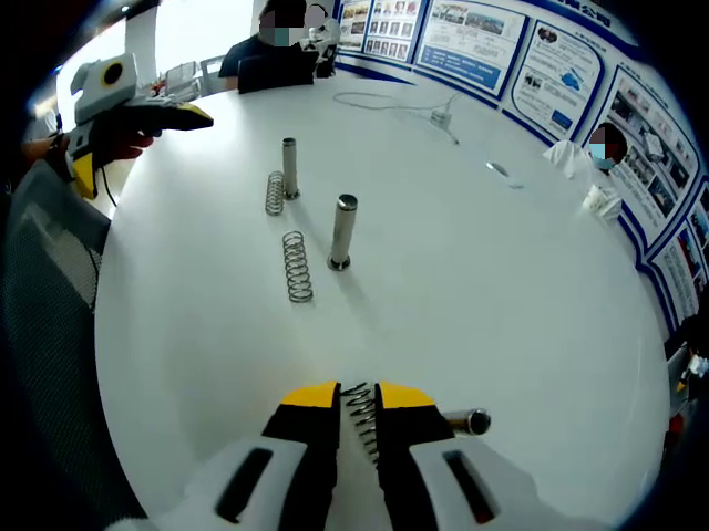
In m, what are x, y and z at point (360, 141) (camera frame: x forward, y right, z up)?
(0.295, 0.003, 0.189)

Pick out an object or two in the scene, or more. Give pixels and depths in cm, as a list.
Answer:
- small silver coil spring (358, 412): 11.5 cm
- short grey metal pin (470, 420): 6.7 cm

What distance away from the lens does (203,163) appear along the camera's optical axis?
8.89 inches

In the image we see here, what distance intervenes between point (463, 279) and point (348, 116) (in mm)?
356

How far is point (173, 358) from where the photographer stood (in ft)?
0.356

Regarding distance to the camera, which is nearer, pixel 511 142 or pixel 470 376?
pixel 470 376

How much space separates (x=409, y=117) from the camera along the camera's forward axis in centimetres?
41.1

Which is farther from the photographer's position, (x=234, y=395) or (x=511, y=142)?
(x=511, y=142)

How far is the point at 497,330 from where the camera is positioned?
158 millimetres

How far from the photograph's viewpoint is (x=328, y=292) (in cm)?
15.5

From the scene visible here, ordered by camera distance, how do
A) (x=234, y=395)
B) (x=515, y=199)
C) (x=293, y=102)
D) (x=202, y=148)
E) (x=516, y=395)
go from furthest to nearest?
(x=293, y=102)
(x=515, y=199)
(x=202, y=148)
(x=516, y=395)
(x=234, y=395)

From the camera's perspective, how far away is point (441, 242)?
7.88 inches

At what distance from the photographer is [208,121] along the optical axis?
0.151 m

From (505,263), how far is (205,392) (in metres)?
0.271

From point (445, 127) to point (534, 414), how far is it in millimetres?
509

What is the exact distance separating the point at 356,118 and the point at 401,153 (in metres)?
0.141

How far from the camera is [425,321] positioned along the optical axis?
0.154 meters

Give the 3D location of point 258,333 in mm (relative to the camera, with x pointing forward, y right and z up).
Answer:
(131, -61, -37)
